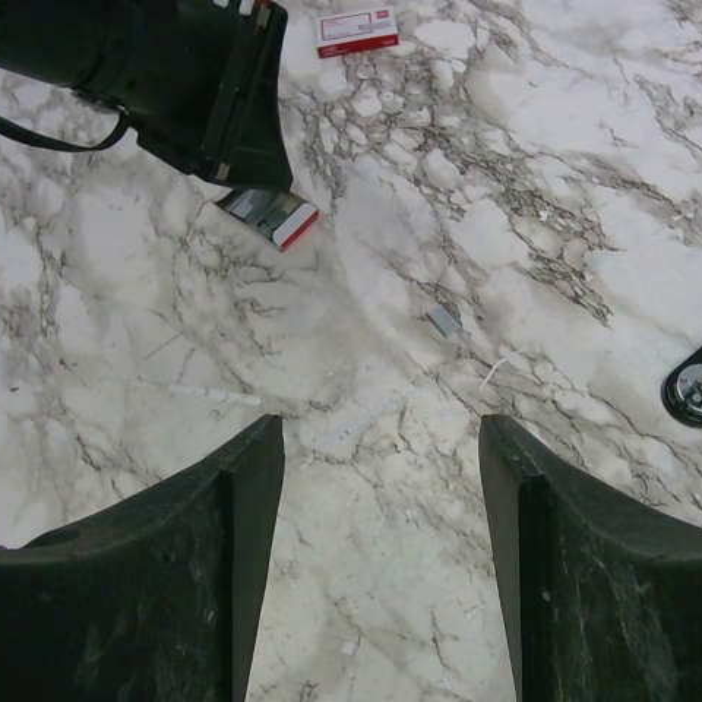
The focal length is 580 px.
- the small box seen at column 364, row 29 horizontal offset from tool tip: 2cm left.
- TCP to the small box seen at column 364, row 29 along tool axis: 43cm.
